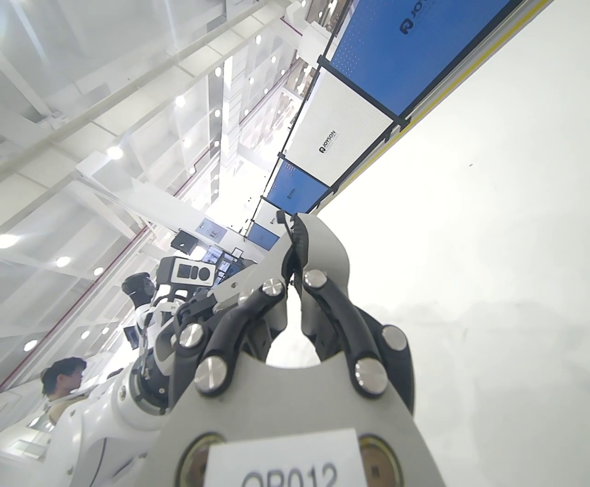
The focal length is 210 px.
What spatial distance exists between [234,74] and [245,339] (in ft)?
18.951

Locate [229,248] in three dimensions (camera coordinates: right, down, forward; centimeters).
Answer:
(-162.1, 41.5, 418.7)

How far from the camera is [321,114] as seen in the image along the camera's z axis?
223.3cm

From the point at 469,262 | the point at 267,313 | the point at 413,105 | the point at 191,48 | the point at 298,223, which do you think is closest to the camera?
the point at 267,313

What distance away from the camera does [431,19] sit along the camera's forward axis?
1.367 metres

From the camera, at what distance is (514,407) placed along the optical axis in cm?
10.6

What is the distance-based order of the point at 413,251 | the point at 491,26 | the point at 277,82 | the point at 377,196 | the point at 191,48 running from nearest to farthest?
the point at 413,251, the point at 377,196, the point at 491,26, the point at 191,48, the point at 277,82

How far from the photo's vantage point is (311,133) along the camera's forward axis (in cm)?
244.8

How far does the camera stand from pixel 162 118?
12.759 feet

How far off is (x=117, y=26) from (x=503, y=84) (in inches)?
185.65

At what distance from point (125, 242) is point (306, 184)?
4.362 meters

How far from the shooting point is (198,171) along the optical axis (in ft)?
16.679

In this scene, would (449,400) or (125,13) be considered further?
(125,13)

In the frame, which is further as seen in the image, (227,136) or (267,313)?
(227,136)

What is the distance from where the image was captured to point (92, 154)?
9.913 feet

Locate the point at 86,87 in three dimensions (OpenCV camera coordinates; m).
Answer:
(-3.179, -2.016, 2.912)

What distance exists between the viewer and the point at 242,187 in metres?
5.469

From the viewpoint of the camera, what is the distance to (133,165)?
3.874m

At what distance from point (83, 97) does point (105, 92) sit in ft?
1.031

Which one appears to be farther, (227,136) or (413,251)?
(227,136)

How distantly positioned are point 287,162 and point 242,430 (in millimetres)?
3062

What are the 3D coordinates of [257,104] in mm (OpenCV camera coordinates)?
(-1361, -3291, 5432)

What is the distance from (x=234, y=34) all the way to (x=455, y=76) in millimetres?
4536
